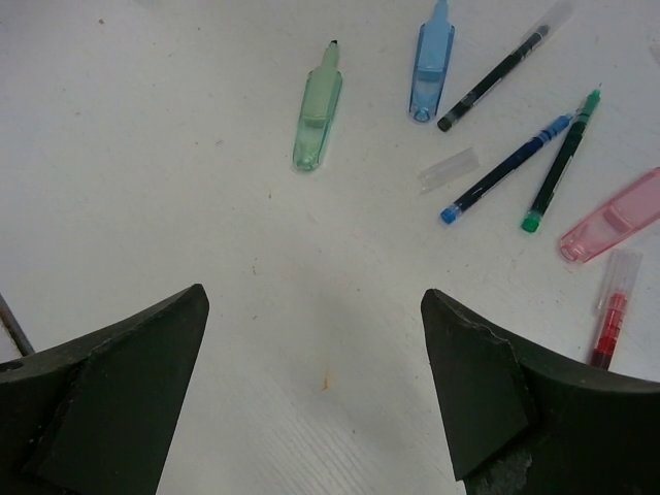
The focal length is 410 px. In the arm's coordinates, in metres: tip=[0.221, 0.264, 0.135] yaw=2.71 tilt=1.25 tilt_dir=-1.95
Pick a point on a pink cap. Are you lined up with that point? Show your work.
Pink cap: at (633, 208)
Going straight down, the gripper lands at: (349, 344)
Gap right in the image ≈ 0.178 m
Gap up in the image ≈ 0.075 m
Image right, in the arm's axes = (cos(yaw), sin(yaw)) = (cos(2.71), sin(2.71)) = (-0.908, 0.418)
Image up, in the arm's axes = (-sin(yaw), cos(yaw)) = (-0.418, -0.908)
Move = gap right * image right + gap up * image up = 0.178 * (-0.908, 0.418) + 0.075 * (-0.418, -0.908) = (-0.193, 0.006) m
Goal = tip + move = (0.221, 0.264) + (-0.193, 0.006) = (0.028, 0.270) m
Length of the move = sqrt((-0.193)^2 + 0.006^2) = 0.193 m
Lined up (within 0.02 m)? 0.193 >= 0.02, so no
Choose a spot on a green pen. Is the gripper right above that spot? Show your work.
Green pen: at (324, 79)
Going straight down, the gripper lands at: (349, 344)
Gap right in the image ≈ -0.014 m
Gap up in the image ≈ 0.196 m
Image right, in the arm's axes = (cos(yaw), sin(yaw)) = (cos(2.71), sin(2.71)) = (-0.908, 0.418)
Image up, in the arm's axes = (-sin(yaw), cos(yaw)) = (-0.418, -0.908)
Move = gap right * image right + gap up * image up = -0.014 * (-0.908, 0.418) + 0.196 * (-0.418, -0.908) = (-0.069, -0.184) m
Goal = tip + move = (0.221, 0.264) + (-0.069, -0.184) = (0.152, 0.080) m
Length of the move = sqrt((-0.069)^2 + (-0.184)^2) = 0.197 m
Lined up (within 0.02 m)? 0.197 >= 0.02, so no
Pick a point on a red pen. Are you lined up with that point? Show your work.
Red pen: at (624, 262)
Going straight down, the gripper lands at: (349, 344)
Gap right in the image ≈ 0.172 m
Gap up in the image ≈ 0.046 m
Image right, in the arm's axes = (cos(yaw), sin(yaw)) = (cos(2.71), sin(2.71)) = (-0.908, 0.418)
Image up, in the arm's axes = (-sin(yaw), cos(yaw)) = (-0.418, -0.908)
Move = gap right * image right + gap up * image up = 0.172 * (-0.908, 0.418) + 0.046 * (-0.418, -0.908) = (-0.175, 0.030) m
Goal = tip + move = (0.221, 0.264) + (-0.175, 0.030) = (0.046, 0.294) m
Length of the move = sqrt((-0.175)^2 + 0.030^2) = 0.178 m
Lined up (within 0.02 m)? 0.178 >= 0.02, so no
